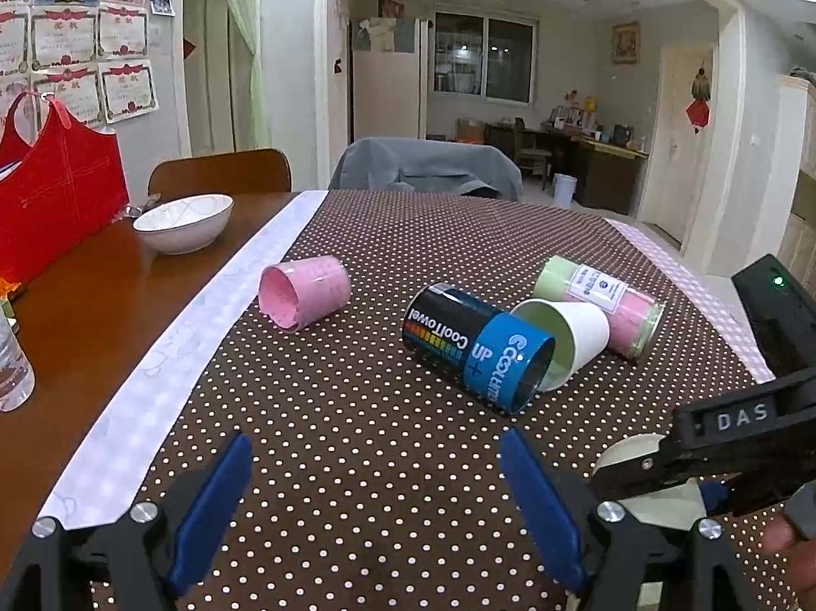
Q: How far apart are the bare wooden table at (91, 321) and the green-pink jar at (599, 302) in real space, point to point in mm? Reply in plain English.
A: As the crow flies, the bare wooden table at (91, 321) to the green-pink jar at (599, 302) is 563 millimeters.
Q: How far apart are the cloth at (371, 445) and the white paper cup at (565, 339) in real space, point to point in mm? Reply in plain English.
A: As the crow flies, the cloth at (371, 445) to the white paper cup at (565, 339) is 164 millimeters.
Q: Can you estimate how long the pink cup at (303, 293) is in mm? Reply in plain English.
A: The actual length of the pink cup at (303, 293) is close to 98 millimeters.
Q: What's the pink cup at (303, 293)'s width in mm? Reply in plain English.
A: The real-world width of the pink cup at (303, 293) is close to 61 millimeters.
